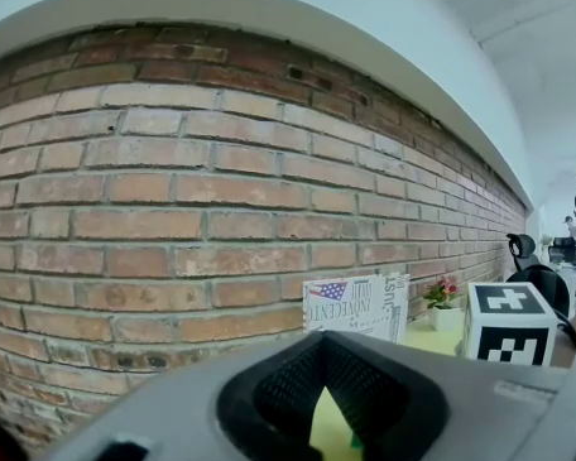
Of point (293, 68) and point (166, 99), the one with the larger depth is point (293, 68).
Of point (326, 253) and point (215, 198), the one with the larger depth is point (326, 253).
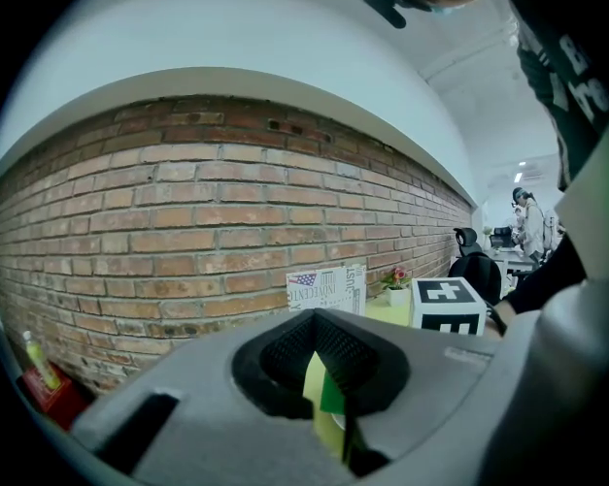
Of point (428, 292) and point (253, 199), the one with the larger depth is point (253, 199).
